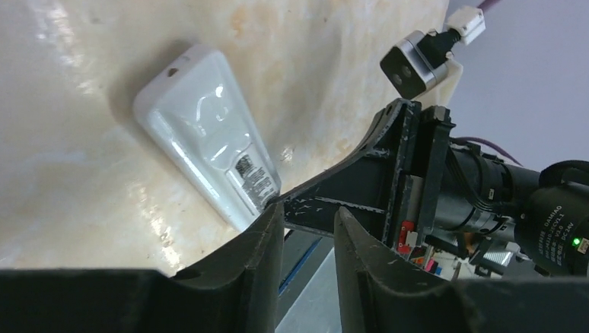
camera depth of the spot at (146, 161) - 6.4in
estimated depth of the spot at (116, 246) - 6.5in
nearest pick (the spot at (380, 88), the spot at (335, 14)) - the spot at (335, 14)
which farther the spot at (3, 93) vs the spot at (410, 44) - the spot at (410, 44)
